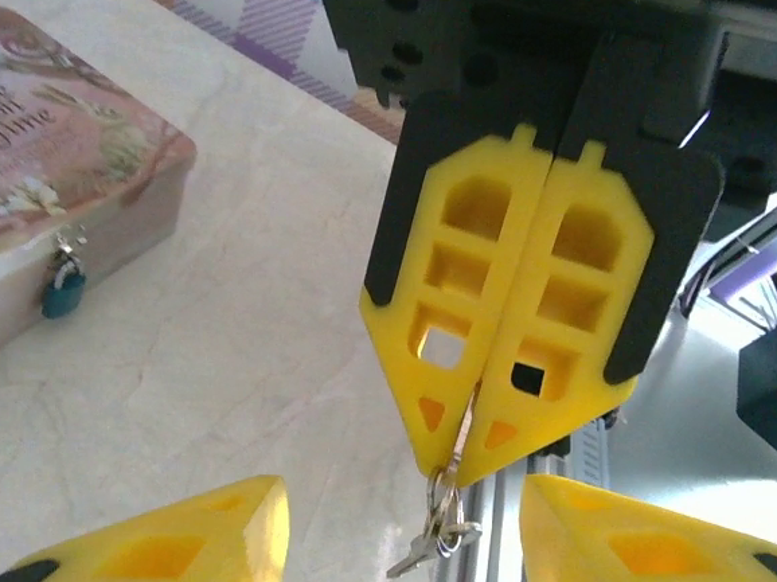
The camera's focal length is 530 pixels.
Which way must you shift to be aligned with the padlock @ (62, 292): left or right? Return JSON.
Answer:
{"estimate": "left"}
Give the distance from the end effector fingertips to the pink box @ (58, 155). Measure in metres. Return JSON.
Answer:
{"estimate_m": 0.334}
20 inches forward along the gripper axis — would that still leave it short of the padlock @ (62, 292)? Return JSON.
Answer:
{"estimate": false}
